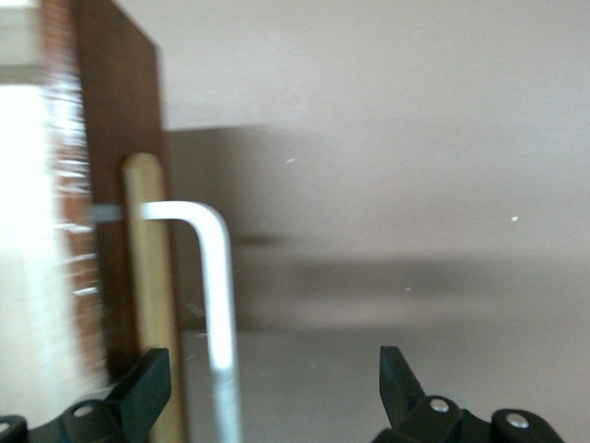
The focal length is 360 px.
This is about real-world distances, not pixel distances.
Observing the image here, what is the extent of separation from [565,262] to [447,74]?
0.179 metres

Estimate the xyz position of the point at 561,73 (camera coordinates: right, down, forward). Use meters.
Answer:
(0.203, -0.117, 0.273)

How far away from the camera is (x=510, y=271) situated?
0.291 metres

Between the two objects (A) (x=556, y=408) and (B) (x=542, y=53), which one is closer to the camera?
(B) (x=542, y=53)

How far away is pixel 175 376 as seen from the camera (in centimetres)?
15.8

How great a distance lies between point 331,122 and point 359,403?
241 mm

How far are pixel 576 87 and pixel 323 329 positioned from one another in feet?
0.907

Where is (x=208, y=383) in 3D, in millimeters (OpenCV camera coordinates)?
(-79, 140, 316)

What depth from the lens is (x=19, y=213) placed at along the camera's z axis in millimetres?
178

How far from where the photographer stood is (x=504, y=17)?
0.893 ft

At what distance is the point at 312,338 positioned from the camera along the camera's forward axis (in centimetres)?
30.7

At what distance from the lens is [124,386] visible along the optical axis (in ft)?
0.396

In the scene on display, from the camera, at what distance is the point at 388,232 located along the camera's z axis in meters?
0.294

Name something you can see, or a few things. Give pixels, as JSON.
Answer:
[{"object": "white handle", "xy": [217, 277]}]

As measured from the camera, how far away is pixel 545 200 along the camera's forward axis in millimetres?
283

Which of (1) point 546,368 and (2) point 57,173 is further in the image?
(1) point 546,368

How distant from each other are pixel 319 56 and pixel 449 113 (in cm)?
11.2
